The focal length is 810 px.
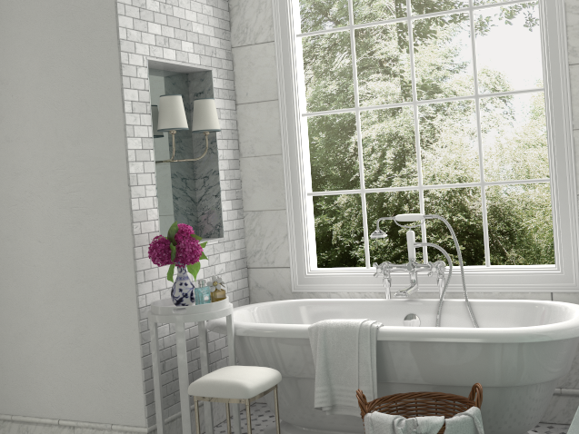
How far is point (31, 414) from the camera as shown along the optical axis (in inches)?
190

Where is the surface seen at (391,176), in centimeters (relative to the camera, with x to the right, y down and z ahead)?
(131, -52, 1034)

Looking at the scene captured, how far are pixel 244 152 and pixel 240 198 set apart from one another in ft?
1.03

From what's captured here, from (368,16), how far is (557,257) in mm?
6407

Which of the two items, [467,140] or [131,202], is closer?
[131,202]

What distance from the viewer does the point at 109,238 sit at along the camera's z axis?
4479 millimetres

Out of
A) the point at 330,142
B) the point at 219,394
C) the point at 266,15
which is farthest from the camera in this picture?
the point at 330,142

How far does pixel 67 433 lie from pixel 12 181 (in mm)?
1510

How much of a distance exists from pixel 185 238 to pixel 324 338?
0.93 meters

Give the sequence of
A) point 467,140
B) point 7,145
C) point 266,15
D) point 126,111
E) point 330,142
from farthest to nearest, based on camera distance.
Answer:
point 330,142, point 467,140, point 266,15, point 7,145, point 126,111

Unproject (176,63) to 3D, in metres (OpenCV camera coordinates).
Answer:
(-0.68, -0.93, 4.82)

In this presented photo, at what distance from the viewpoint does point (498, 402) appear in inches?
152

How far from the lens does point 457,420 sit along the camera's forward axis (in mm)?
3317

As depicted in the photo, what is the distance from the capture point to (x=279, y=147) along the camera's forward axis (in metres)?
5.32

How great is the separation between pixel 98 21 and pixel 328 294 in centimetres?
221

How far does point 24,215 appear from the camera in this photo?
15.6 ft

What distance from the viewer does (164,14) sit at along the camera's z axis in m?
4.73

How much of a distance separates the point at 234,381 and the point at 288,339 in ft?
1.66

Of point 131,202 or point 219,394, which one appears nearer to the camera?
point 219,394

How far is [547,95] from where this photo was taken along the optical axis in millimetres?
4536

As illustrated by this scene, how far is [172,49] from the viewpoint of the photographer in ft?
15.8

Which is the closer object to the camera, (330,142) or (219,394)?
(219,394)

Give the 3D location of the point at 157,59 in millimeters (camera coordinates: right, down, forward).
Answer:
(-765, -916, 4650)
